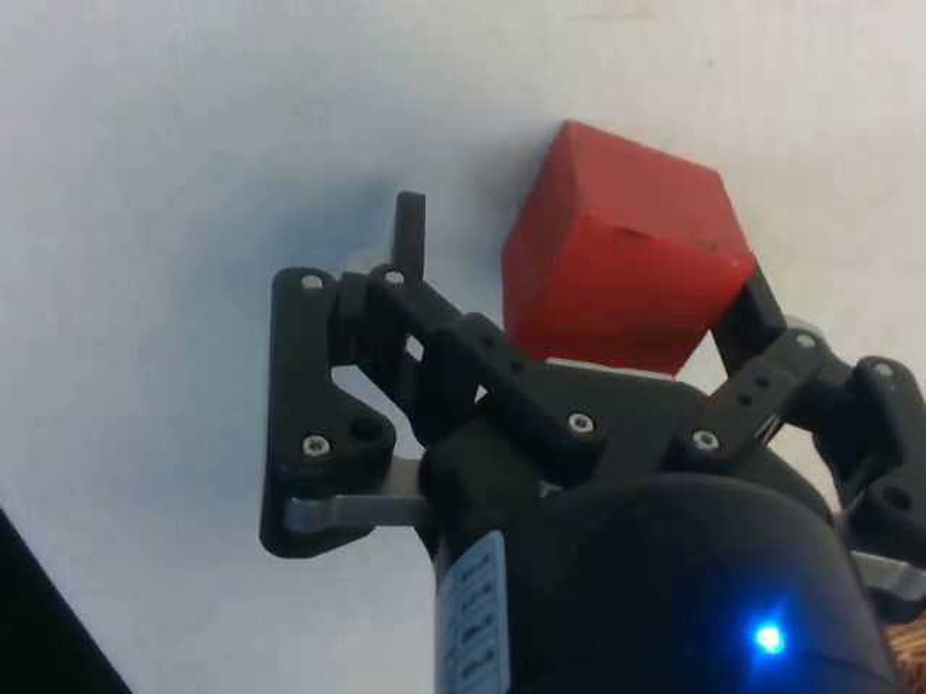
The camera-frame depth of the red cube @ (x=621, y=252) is 213 millimetres.
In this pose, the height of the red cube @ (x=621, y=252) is 54 millimetres.
